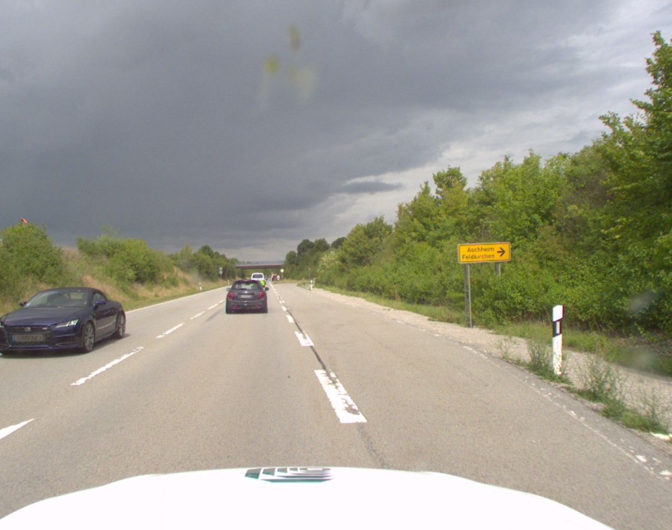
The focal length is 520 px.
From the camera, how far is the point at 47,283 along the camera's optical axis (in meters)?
27.0

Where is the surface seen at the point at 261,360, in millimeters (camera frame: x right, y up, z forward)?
(-1396, -1712, 9373)

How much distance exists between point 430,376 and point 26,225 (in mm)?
31112

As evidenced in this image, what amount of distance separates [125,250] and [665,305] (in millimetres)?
48210

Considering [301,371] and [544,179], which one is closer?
[301,371]

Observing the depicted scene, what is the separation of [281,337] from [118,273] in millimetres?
31628

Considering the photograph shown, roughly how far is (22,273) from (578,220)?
25084 mm

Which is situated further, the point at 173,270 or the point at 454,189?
the point at 173,270

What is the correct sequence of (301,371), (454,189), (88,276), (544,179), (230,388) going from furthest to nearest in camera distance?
(88,276)
(454,189)
(544,179)
(301,371)
(230,388)

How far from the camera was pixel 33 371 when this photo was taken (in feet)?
27.3

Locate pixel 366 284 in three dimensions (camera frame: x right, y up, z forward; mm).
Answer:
(2117, -1475, 41447)

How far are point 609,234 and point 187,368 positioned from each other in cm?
1336

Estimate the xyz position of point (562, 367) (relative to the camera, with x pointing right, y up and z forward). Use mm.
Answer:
(3743, -1704, 9294)

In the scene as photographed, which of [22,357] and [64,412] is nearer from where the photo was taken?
[64,412]

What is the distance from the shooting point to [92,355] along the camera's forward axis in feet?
33.8

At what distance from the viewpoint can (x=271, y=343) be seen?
11.9 m

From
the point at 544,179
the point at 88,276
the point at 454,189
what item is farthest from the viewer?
the point at 88,276

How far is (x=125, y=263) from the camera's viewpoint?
45.5 metres

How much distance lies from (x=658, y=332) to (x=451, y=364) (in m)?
5.77

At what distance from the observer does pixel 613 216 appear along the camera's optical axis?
1644cm

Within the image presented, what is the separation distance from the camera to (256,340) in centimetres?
1265

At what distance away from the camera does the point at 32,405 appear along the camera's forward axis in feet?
19.9

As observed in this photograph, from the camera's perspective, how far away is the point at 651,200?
595 inches
